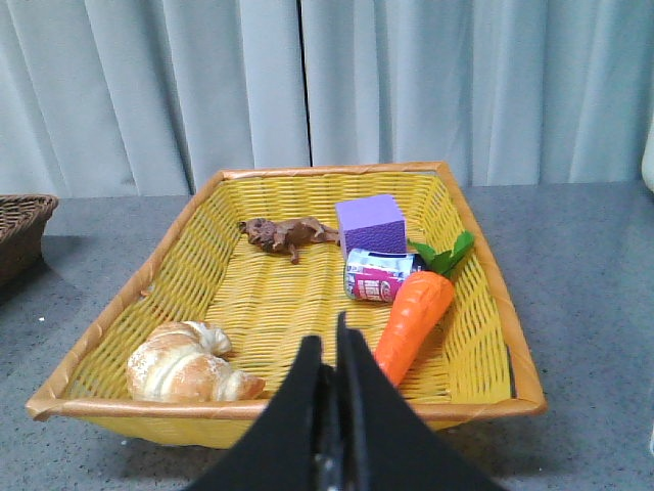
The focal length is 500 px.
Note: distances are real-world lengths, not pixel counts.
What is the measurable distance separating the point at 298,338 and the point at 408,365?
0.356 feet

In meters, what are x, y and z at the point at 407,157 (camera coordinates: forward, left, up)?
(0.731, -0.121, 0.111)

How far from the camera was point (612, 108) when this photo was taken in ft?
2.23

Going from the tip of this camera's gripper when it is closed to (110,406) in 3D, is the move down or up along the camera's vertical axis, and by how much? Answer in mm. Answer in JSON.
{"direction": "down", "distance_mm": 64}

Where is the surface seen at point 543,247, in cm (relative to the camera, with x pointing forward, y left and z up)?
(56.2, -24.3, -1.5)

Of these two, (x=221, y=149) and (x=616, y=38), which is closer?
(x=616, y=38)

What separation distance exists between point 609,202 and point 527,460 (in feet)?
1.53

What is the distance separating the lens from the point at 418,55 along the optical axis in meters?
0.67

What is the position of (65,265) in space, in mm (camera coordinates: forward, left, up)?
(599, 304, -38)

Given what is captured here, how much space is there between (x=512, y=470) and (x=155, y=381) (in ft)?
0.74

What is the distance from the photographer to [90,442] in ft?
1.14

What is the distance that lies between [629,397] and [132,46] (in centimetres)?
69.1

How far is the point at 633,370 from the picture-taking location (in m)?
0.38

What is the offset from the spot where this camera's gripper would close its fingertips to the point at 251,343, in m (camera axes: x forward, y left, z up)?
(0.311, 0.064, -0.061)

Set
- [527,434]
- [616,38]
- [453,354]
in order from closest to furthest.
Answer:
[527,434], [453,354], [616,38]

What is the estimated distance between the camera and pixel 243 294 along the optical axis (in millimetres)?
495

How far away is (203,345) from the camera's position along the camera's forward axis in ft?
1.20

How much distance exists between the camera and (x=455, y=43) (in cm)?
66.8

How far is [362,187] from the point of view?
0.61 m

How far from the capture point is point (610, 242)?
0.56 m

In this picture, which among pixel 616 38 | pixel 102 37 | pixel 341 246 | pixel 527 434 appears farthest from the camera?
pixel 102 37

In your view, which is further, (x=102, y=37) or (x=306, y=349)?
(x=102, y=37)

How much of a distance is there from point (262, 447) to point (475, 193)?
0.69 meters

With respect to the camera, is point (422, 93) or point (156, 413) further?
point (422, 93)

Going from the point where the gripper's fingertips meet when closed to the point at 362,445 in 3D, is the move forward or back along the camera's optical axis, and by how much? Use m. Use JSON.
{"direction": "back", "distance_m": 0.045}

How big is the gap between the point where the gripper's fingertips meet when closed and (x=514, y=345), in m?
0.23

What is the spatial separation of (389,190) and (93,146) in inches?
18.36
